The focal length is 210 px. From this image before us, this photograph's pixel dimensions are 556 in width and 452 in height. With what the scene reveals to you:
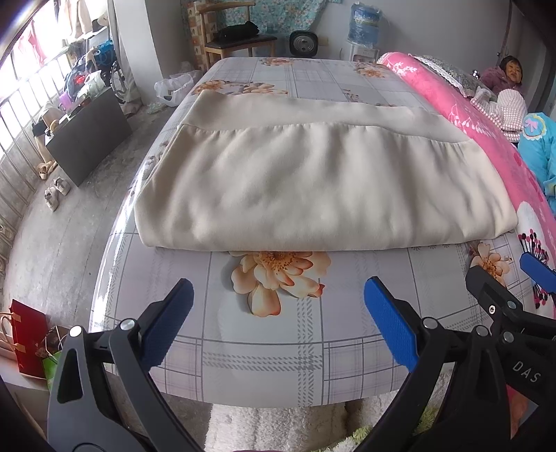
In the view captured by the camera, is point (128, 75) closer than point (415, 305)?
No

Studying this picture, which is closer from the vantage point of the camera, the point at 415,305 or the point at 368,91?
the point at 415,305

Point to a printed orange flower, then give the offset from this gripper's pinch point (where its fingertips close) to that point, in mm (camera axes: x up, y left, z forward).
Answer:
(278, 278), offset (-15, 1, 52)

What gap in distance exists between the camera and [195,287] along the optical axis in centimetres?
17.7

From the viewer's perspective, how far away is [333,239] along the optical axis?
0.179 metres

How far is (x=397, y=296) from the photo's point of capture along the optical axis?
170 mm

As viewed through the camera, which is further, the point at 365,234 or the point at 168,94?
the point at 168,94

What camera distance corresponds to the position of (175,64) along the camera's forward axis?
1.228 metres

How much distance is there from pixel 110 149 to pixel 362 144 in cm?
151.8

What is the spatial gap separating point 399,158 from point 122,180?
122.0 centimetres

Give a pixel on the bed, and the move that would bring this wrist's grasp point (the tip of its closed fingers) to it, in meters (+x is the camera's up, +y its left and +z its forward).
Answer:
(264, 365), offset (-0.080, 0.012, 0.012)

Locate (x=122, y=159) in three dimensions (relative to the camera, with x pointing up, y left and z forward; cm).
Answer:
(37.5, 95.4, 99.6)

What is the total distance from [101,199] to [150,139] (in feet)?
1.572

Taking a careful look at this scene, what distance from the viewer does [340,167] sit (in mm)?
205

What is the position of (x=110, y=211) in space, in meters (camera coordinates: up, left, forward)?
(0.050, 0.832, 0.810)

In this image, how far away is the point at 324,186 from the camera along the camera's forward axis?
19.9cm

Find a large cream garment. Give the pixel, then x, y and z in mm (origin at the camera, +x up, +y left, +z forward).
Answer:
(323, 188), at (32, -42, 198)

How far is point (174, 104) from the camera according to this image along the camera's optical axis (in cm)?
123.0

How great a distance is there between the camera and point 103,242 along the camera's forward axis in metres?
0.726

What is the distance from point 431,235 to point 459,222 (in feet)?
0.191
